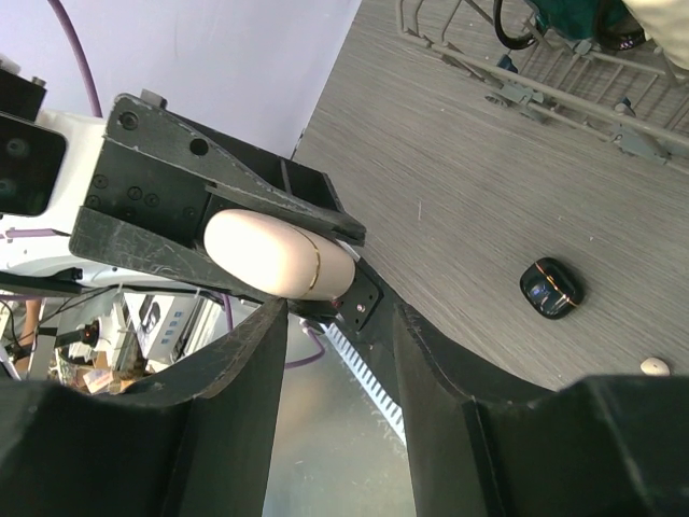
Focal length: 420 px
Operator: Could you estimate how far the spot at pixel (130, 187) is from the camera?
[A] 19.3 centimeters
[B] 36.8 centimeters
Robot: A
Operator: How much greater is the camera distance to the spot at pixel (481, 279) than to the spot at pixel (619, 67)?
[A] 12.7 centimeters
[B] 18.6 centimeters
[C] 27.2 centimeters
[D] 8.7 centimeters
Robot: D
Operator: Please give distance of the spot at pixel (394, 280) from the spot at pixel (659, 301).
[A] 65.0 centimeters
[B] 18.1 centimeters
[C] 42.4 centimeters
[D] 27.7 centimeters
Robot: D
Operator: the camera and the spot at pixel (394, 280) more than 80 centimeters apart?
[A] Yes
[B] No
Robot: B
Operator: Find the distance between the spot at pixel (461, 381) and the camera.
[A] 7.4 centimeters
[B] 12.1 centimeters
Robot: A
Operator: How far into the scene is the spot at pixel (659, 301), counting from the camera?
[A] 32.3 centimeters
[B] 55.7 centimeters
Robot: A
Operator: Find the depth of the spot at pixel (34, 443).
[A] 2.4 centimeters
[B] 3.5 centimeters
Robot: B
